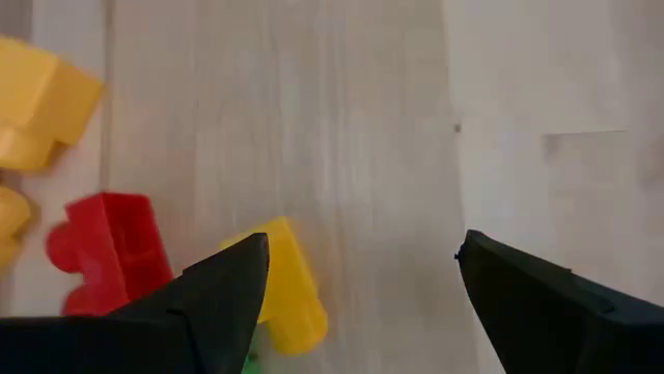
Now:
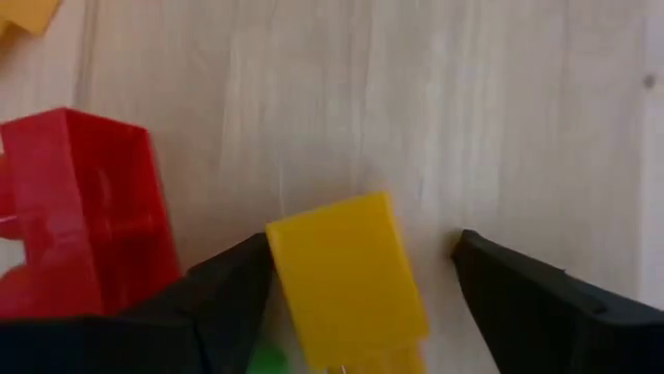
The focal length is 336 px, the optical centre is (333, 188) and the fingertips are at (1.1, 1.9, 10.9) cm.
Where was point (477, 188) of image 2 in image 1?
[359, 206]
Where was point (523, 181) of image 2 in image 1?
[387, 198]
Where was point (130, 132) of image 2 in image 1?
[138, 200]
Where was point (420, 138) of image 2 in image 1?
[319, 179]
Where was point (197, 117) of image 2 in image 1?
[178, 185]
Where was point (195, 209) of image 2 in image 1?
[182, 243]
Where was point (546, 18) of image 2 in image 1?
[390, 97]
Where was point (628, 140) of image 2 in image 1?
[449, 164]
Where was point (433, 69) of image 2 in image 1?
[322, 136]
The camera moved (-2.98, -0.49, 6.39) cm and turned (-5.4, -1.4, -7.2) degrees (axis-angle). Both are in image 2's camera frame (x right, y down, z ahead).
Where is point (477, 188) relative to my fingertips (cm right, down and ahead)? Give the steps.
Same point in image 1: (359, 206)
Lens distortion: small
Corrected for the turn = (359, 206) rotated by (5.4, 1.4, 7.2) degrees = (367, 178)
Shift in x = 367 - 477 = -110 px
Pixels from centre = 367 - 333 = 34 px
Depth = (focal length * move right - pixels from centre * move ahead) / shift = (336 * (-2.98) - 34 * 6.39) / (-110) = (-1001.28 - 217.26) / (-110) = -1218.54 / (-110) = 11.1 cm
Right of the camera = (x - centre x) * depth / focal length = (477 - 333) * 11.1 / 336 = 4.8 cm
Down from the camera = (y - centre y) * depth / focal length = (188 - 188) * 11.1 / 336 = 0.0 cm
Offset = (right, down, depth) - fingertips = (4.8, 0.0, 11.1) - (1.1, 1.9, 10.9) = (3.7, -1.9, 0.2) cm
Between the fingers? maybe
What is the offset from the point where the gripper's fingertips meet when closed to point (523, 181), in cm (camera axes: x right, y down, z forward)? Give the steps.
Same point in image 1: (387, 198)
Lens distortion: small
Corrected for the turn = (387, 198) rotated by (5.4, 1.4, 7.2) degrees = (396, 174)
Shift in x = 396 - 523 = -127 px
Pixels from centre = 396 - 333 = 63 px
Depth = (focal length * move right - pixels from centre * move ahead) / shift = (336 * (-2.98) - 63 * 6.39) / (-127) = (-1001.28 - 402.57) / (-127) = -1403.85 / (-127) = 11.1 cm
Right of the camera = (x - centre x) * depth / focal length = (523 - 333) * 11.1 / 336 = 6.3 cm
Down from the camera = (y - centre y) * depth / focal length = (181 - 188) * 11.1 / 336 = -0.2 cm
Offset = (right, down, depth) - fingertips = (6.3, -0.2, 11.1) - (1.1, 1.9, 10.9) = (5.2, -2.1, 0.2) cm
Between the fingers? no
